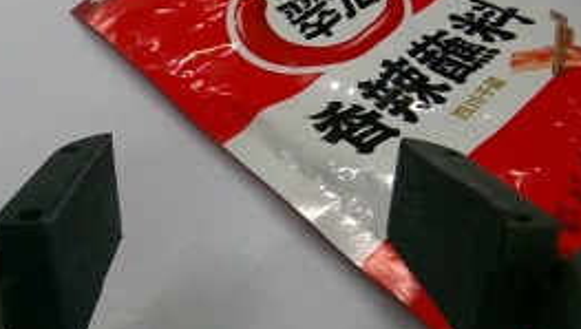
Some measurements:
closest between the spot at 193,263 and the packet located at 372,40 ... the spot at 193,263
the spot at 36,27 range from camera ... 0.188 meters
the spot at 542,93 depth estimate ... 0.173 meters
the spot at 153,32 z distance from camera ... 0.187 meters
true distance the spot at 153,32 to the packet located at 372,40 ... 0.085 meters
the spot at 259,16 depth (from camera) ... 0.196 meters
straight-line distance the spot at 259,16 to the spot at 542,93 ... 0.105 meters
